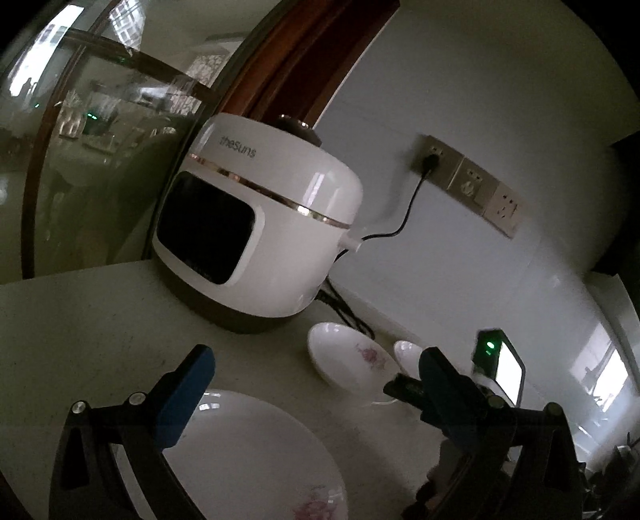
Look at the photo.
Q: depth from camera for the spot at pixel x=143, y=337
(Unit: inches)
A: 7
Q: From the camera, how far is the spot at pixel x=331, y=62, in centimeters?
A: 39
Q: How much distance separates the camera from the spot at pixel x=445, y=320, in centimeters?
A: 43
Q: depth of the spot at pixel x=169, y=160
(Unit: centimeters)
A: 38
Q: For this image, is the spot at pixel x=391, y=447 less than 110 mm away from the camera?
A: No.
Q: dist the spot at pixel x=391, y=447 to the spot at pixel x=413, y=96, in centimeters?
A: 60
